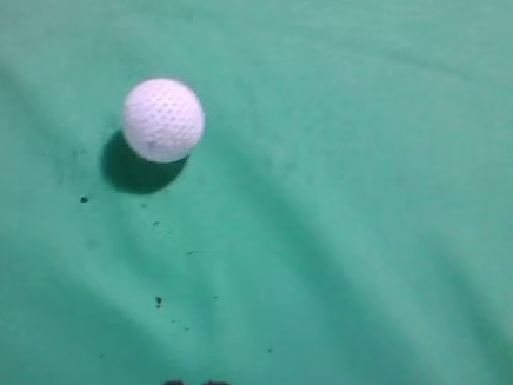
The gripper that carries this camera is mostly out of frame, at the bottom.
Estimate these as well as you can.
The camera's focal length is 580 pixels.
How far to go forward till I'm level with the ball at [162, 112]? 171 mm
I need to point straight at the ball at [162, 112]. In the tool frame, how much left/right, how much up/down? Left 9 mm / up 23 mm
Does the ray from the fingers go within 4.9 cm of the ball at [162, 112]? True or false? True
